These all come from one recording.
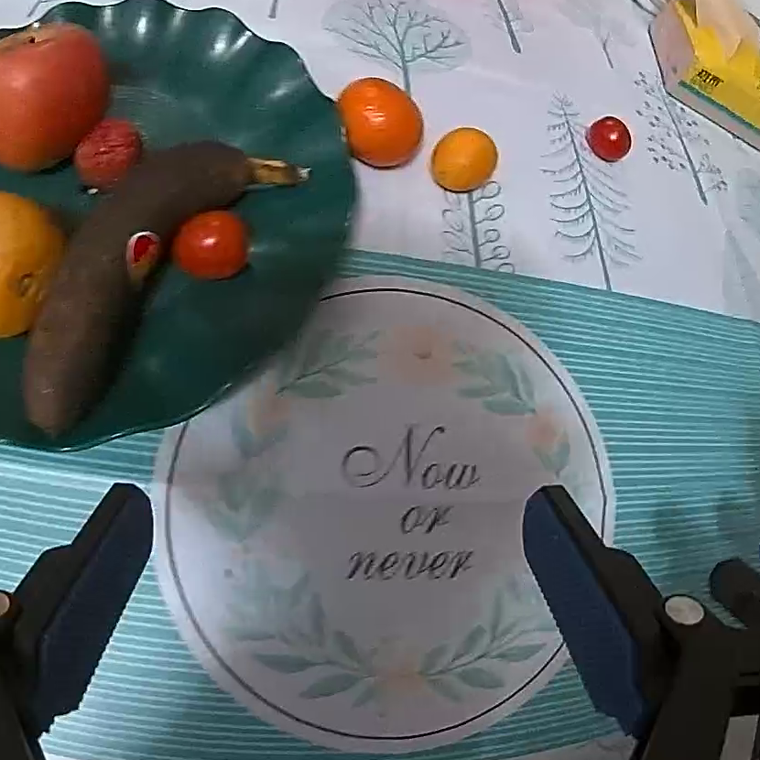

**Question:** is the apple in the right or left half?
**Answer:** Left

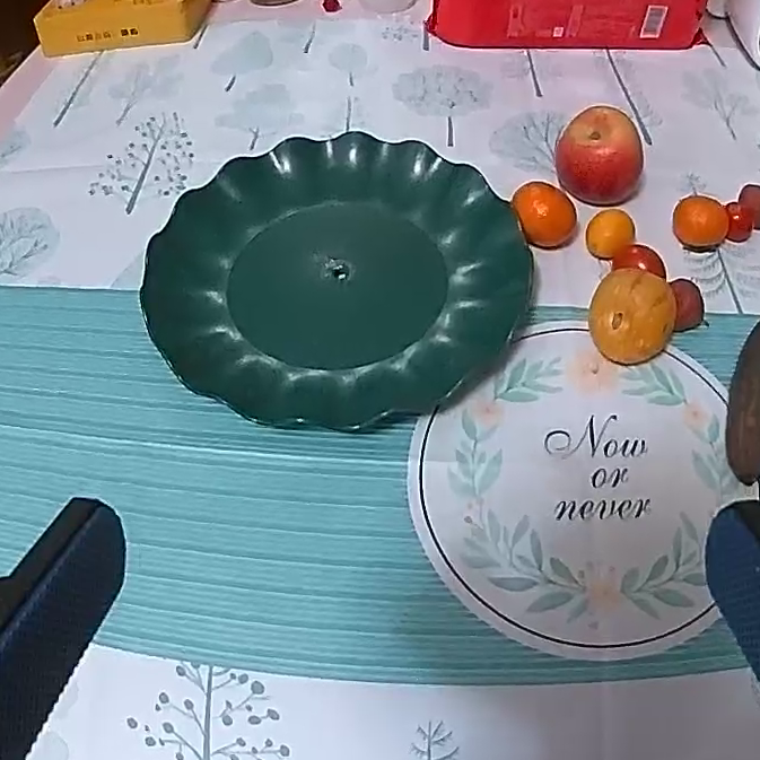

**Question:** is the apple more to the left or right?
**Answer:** Right

